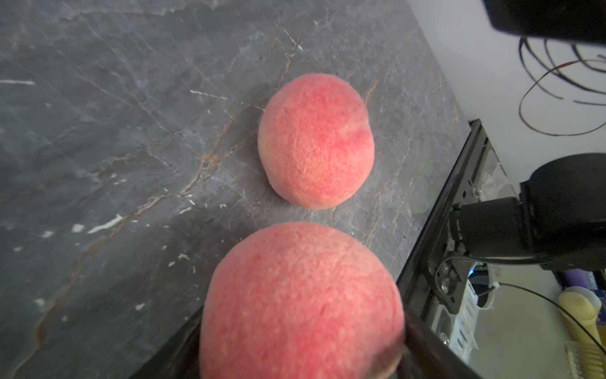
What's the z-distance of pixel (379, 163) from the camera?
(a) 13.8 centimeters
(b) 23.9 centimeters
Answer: b
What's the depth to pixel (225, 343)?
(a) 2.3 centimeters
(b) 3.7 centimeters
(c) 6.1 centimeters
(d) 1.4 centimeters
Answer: c
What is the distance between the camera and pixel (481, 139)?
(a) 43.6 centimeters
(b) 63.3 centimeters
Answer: a
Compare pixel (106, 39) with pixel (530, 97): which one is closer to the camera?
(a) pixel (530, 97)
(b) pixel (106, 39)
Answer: b
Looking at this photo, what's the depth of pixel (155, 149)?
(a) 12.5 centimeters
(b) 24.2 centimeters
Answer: a
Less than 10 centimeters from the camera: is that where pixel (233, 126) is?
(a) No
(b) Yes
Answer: a
